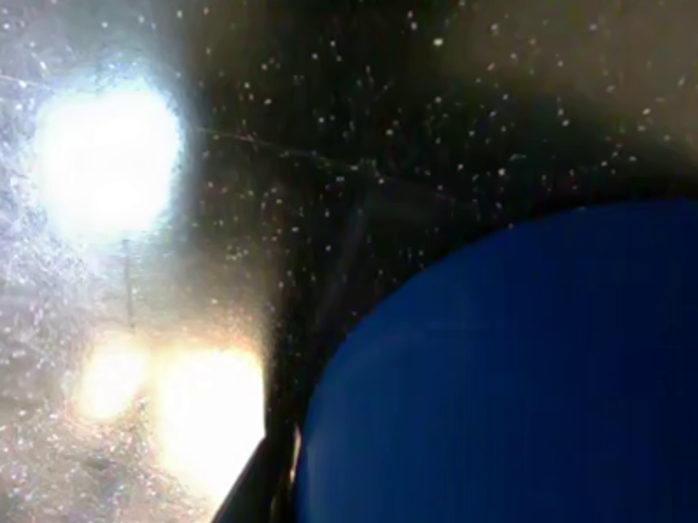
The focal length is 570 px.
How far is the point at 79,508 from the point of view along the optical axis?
0.105m

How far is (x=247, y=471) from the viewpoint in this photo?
0.082 metres

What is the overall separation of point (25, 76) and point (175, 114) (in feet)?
0.061

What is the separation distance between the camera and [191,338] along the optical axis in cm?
8.6

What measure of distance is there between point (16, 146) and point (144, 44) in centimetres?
2.2

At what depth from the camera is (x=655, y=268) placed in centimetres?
6.5

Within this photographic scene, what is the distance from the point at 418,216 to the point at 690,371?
0.035 metres

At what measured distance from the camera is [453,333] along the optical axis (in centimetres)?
6.7

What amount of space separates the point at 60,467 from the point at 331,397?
57 millimetres

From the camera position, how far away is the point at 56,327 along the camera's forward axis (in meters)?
0.085

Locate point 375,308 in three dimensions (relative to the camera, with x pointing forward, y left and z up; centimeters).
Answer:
(8.3, -0.4, -0.7)

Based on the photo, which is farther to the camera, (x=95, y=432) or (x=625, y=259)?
(x=95, y=432)

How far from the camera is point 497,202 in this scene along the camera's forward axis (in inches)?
2.97

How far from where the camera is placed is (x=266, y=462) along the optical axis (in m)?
0.086

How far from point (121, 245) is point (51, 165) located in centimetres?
1.4

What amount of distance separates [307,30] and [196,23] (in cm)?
1.3

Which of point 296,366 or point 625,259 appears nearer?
point 625,259

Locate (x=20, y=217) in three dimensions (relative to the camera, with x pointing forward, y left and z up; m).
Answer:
(0.076, 0.045, 0.006)

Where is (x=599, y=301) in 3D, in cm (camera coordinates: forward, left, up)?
(6.3, -2.7, -0.4)

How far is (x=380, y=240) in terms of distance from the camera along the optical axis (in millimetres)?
78

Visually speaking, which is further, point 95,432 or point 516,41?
point 95,432
